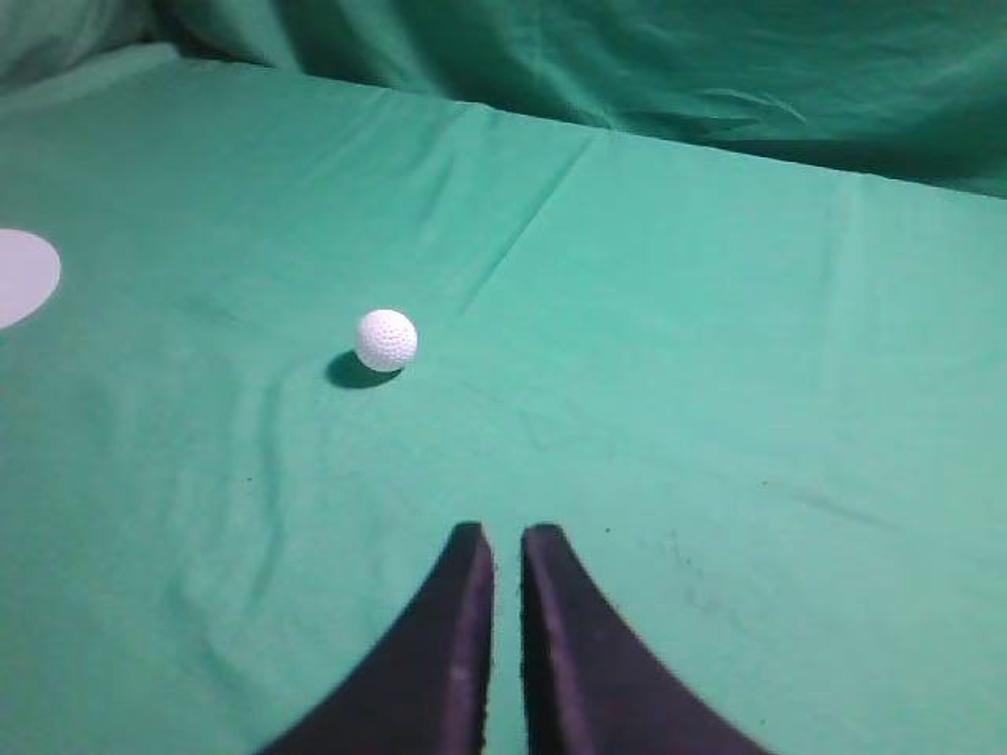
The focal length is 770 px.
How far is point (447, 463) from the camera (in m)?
0.457
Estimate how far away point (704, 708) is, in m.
0.071
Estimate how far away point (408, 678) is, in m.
0.075
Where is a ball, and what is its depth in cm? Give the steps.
Pixel: (386, 334)
Edge pixels: (356, 341), (417, 341)
Size in the image = 417 - 356 = 61 px
True size ≈ 3.9 cm
Distance = focal length · true size / size in the image = 770 · 3.9 / 61 = 49.2 cm
